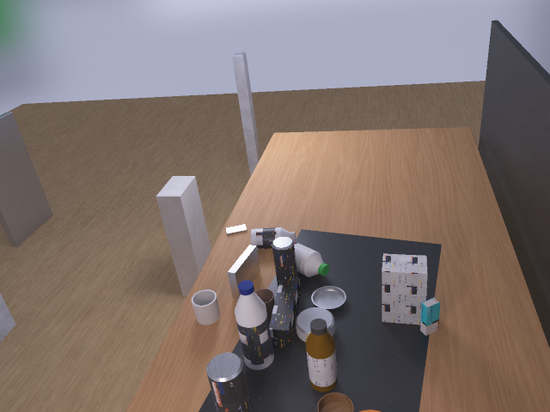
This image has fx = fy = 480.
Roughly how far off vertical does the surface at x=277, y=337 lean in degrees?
0
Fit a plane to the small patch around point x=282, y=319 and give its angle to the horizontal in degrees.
0
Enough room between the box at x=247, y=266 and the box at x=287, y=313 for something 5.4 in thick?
no
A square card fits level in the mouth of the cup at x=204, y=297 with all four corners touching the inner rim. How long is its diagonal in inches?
2.0
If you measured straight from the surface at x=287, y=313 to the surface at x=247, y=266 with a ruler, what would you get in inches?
7.8
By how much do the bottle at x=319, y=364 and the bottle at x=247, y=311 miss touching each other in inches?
3.5
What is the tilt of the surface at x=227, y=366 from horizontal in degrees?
0
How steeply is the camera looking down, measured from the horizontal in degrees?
30
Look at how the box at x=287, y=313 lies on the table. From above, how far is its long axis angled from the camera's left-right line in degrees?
80
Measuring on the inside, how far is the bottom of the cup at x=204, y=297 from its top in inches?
2.2
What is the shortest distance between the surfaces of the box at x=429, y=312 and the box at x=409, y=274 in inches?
0.3
